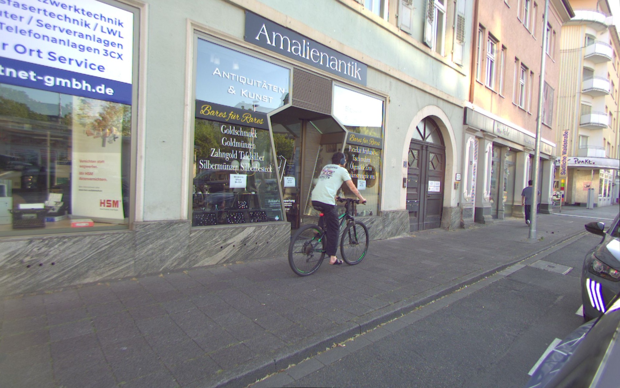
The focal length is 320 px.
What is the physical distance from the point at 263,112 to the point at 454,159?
23.7 feet

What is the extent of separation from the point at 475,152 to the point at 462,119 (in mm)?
1167

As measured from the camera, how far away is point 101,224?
3927mm

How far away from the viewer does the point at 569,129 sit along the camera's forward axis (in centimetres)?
2621

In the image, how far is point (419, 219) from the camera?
9.30 metres

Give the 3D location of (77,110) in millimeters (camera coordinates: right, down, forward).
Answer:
(-3067, -1028, 4302)

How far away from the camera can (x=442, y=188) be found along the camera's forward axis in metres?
10.1

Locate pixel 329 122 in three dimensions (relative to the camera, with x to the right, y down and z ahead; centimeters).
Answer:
(74, -209, 1022)

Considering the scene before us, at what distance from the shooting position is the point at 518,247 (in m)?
7.43

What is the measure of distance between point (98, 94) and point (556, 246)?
9.88 metres

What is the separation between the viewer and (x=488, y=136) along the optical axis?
1163 centimetres

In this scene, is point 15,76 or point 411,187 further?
point 411,187

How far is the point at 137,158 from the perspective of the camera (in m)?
4.13

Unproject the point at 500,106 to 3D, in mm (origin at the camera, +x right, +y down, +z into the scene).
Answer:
(7526, -3107, 12404)

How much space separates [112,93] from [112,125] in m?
0.44

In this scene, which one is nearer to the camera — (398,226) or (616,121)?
(398,226)

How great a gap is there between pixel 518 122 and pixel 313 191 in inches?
515

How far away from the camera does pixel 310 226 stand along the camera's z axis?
4.54m

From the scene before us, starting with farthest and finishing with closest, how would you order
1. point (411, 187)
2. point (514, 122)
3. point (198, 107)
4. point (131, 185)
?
point (514, 122)
point (411, 187)
point (198, 107)
point (131, 185)

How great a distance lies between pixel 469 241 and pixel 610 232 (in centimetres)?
419

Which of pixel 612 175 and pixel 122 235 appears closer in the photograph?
pixel 122 235

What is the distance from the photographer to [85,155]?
405cm

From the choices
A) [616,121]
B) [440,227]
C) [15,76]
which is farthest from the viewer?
[616,121]
